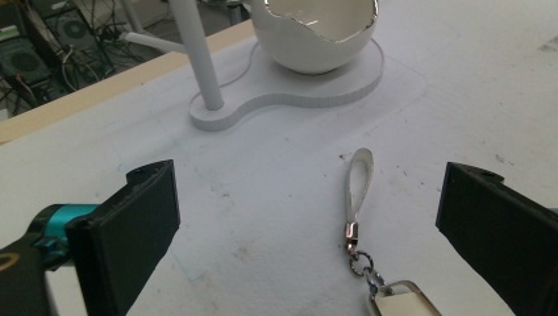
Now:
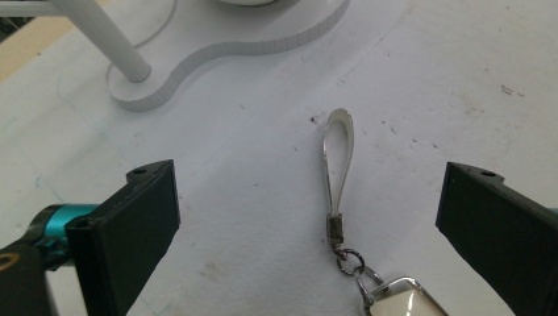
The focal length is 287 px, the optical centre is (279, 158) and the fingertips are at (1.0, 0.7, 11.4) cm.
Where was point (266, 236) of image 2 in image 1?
[292, 234]
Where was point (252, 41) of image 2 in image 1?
[302, 96]
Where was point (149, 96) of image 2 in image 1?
[219, 120]
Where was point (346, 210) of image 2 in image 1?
[361, 224]
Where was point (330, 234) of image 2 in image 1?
[346, 236]
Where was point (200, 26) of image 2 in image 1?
[266, 81]
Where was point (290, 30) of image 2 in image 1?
[332, 93]
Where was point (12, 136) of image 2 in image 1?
[109, 133]
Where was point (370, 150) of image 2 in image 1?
[385, 185]
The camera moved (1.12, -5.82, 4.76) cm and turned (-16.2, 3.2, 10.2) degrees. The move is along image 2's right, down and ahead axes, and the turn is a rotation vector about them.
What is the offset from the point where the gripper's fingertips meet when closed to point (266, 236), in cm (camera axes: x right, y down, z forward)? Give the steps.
In image 1: (292, 234)
Lens distortion: small
Corrected for the turn = (292, 234) rotated by (16.2, -3.2, -10.2) degrees = (281, 150)
Parallax in y = 150 − 236 = -86 px
Pixels from centre = 150 − 158 = -8 px
Depth = (focal length × move down − pixels from centre × move ahead) / parallax = (287 × (-5.82) − (-8) × 4.76) / (-86) = (-1670.34 − (-38.08)) / (-86) = -1632.26 / (-86) = 19.0 cm
Right of the camera = (x − centre x) × depth / focal length = (266 − 279) × 19.0 / 287 = -0.9 cm
Down from the camera = (y − centre y) × depth / focal length = (236 − 158) × 19.0 / 287 = 5.2 cm
From the fingertips = (right, down, depth) − fingertips = (-0.9, 5.2, 19.0) − (1.0, 0.7, 11.4) = (-1.9, 4.5, 7.6) cm
Would closing now pinch that exact spot? no
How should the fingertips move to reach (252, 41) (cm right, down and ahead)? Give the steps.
In image 1: (302, 96)
Lens distortion: small
Corrected for the turn = (302, 96) rotated by (16.2, -3.2, -10.2) degrees = (267, 1)
Parallax in y = 1 − 41 = -40 px
Pixels from centre = 1 − 158 = -157 px
Depth = (focal length × move down − pixels from centre × move ahead) / parallax = (287 × (-5.82) − (-157) × 4.76) / (-40) = (-1670.34 − (-747.32)) / (-40) = -923.02 / (-40) = 23.1 cm
Right of the camera = (x − centre x) × depth / focal length = (252 − 279) × 23.1 / 287 = -2.2 cm
Down from the camera = (y − centre y) × depth / focal length = (41 − 158) × 23.1 / 287 = -9.4 cm
From the fingertips = (right, down, depth) − fingertips = (-2.2, -9.4, 23.1) − (1.0, 0.7, 11.4) = (-3.2, -10.1, 11.7) cm
Would closing now pinch that exact spot? no
